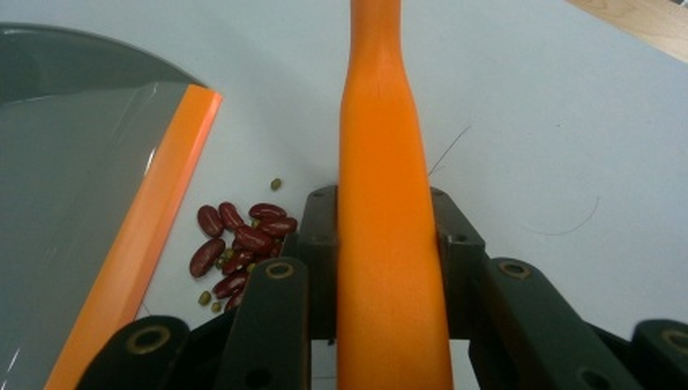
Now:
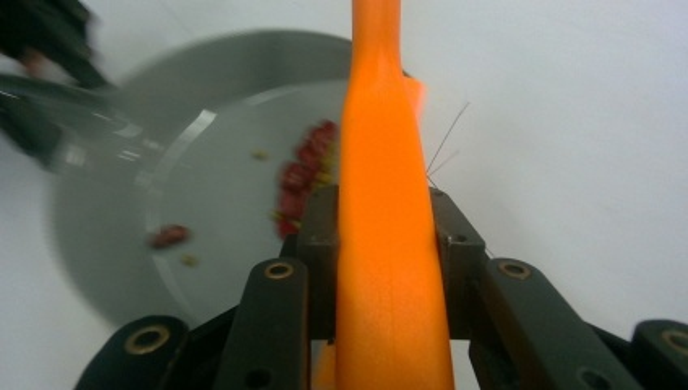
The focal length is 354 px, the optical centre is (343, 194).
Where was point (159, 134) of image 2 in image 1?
out of view
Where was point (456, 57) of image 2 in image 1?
[264, 61]
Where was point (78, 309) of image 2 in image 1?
out of view
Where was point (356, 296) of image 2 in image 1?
moved
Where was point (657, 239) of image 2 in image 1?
hidden
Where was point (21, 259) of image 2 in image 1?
out of view
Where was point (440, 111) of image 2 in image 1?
[232, 128]
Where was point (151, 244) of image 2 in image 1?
out of view
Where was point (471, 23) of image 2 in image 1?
[289, 20]
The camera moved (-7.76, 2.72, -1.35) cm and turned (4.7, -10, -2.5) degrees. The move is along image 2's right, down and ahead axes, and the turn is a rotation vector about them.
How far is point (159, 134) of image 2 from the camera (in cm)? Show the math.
Same point in image 1: out of view, so can't triangulate
Depth ≈ 19.7 cm
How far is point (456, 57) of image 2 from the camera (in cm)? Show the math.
Same point in image 1: (264, 61)
Lens distortion: small
With the camera's turn undone = (264, 61) rotated by (-4.7, 10, 2.5) degrees = (333, 94)
Parallax in x = 333 − 456 = -123 px
Pixels from centre = 333 − 343 = -10 px
Depth = (focal length × move right − pixels from centre × move ahead) / parallax = (354 × (-7.76) − (-10) × (-1.35)) / (-123) = (-2747.04 − 13.5) / (-123) = -2760.54 / (-123) = 22.4 cm
